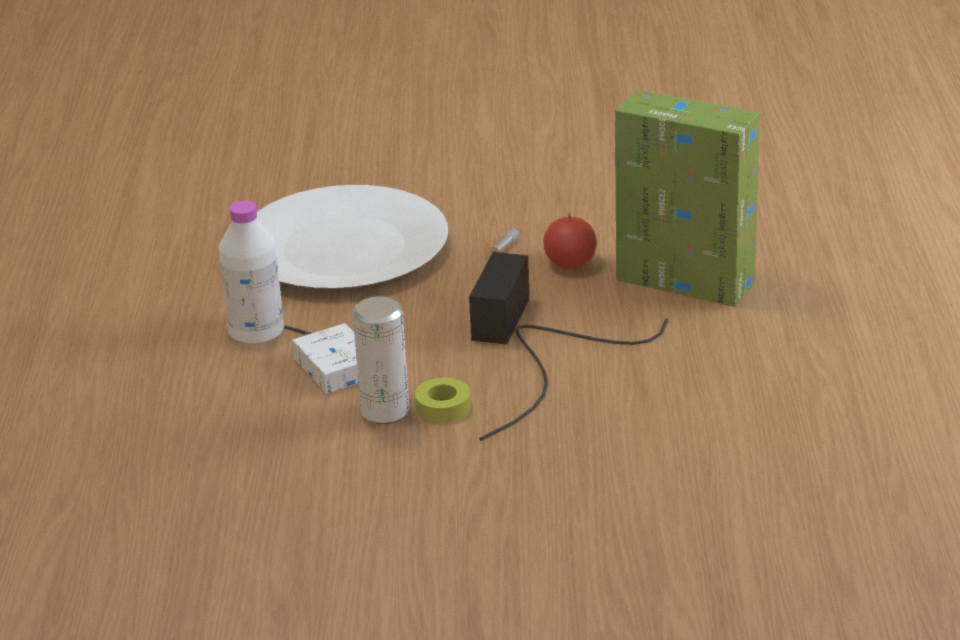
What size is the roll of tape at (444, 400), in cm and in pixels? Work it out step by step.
Real size ≈ 5.9 cm
Edge pixels: (415, 400), (469, 400)
Apparent size = 469 - 415 = 54 px
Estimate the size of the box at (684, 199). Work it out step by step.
Real size ≈ 23.4 cm
Edge pixels: (682, 294), (688, 99)
Apparent size = √((688 - 682)² + (294 - 99)²) = 195 px
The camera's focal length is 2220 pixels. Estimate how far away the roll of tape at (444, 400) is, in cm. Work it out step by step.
Distance = focal length · real size / apparent size = 2220 · 5.9 / 54 = 242.6 cm
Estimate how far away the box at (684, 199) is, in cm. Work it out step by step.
Distance = focal length · real size / apparent size = 2220 · 23.4 / 195 = 266.4 cm
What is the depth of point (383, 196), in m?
2.810
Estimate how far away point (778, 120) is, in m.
2.984
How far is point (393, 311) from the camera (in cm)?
233.8
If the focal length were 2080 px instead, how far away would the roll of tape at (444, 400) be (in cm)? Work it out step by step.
Distance = focal length · real size / apparent size = 2080 · 5.9 / 54 = 227.3 cm
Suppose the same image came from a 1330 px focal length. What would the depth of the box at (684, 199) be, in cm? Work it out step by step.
Distance = focal length · real size / apparent size = 1330 · 23.4 / 195 = 159.6 cm
